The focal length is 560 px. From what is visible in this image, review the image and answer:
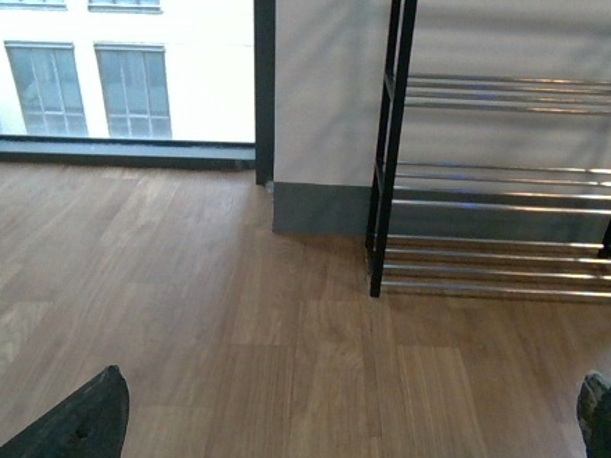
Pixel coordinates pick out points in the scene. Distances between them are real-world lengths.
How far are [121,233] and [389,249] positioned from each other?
1.875 feet

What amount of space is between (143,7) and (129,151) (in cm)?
40.0

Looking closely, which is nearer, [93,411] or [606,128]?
[93,411]

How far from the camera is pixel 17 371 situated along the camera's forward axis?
806mm

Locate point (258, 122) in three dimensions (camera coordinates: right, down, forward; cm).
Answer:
(-11.8, -26.6, 142.4)

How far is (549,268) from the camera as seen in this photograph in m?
1.067

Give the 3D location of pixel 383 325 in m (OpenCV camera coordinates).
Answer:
(0.129, 0.160, 0.908)

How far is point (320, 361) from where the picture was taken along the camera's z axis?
83.2 centimetres

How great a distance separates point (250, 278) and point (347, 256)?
0.674 feet

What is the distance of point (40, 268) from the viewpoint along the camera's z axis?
106.9 cm

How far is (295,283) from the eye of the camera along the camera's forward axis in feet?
3.329

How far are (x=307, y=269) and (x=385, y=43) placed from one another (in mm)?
428

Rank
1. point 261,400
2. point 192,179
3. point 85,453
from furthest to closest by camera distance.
point 192,179 > point 261,400 > point 85,453

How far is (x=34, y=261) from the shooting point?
1091mm

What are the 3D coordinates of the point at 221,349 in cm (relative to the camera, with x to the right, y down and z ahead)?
(-13.2, 18.8, 85.5)

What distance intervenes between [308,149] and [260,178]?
0.413 metres

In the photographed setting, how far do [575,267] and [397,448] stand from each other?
23.39 inches

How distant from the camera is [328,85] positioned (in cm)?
104.0

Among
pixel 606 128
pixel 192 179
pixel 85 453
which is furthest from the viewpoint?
pixel 192 179

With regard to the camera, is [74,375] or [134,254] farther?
[134,254]

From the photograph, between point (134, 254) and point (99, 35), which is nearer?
point (134, 254)

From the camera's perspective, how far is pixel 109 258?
3.613 feet

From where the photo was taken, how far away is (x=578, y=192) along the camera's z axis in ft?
3.723
